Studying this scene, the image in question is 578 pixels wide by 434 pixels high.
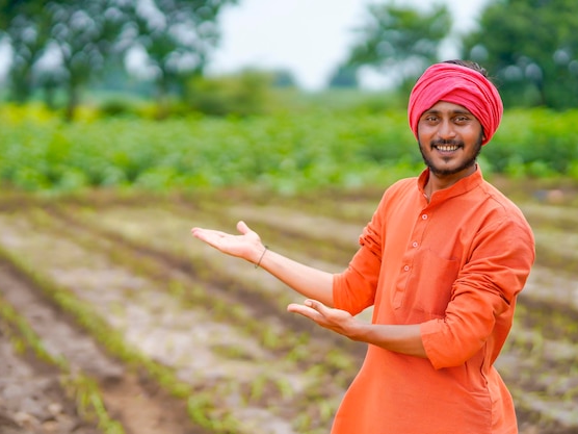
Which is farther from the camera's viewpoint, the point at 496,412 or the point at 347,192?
the point at 347,192

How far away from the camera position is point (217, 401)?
14.3 feet

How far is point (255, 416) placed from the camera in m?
4.17

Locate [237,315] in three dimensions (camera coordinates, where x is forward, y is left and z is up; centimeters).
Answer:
(584, 37, -71)

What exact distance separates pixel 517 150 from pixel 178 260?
25.7 feet

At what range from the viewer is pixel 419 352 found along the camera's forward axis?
182 cm

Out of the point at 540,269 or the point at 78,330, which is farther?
the point at 540,269

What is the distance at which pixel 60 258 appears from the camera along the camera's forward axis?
755 centimetres

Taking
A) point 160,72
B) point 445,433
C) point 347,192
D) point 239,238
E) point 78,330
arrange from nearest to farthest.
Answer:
point 445,433, point 239,238, point 78,330, point 347,192, point 160,72

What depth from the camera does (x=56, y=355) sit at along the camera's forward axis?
5060mm

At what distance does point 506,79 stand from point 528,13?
3731mm

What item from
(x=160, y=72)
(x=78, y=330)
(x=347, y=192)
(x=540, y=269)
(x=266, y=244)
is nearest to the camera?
(x=78, y=330)

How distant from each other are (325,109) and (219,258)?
642 inches

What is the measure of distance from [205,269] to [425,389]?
5.39m

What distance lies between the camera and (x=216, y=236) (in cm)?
224

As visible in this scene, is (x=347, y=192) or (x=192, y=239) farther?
(x=347, y=192)

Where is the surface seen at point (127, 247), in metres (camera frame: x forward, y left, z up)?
(8.17, 1.63, -0.30)

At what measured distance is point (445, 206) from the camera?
187 cm

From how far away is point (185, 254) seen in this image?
25.1ft

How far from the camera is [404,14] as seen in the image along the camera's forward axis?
162 feet

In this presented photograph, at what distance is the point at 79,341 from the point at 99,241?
307 centimetres

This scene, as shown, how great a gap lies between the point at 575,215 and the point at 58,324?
5.96 meters

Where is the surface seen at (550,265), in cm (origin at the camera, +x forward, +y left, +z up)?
(698, -227, -42)
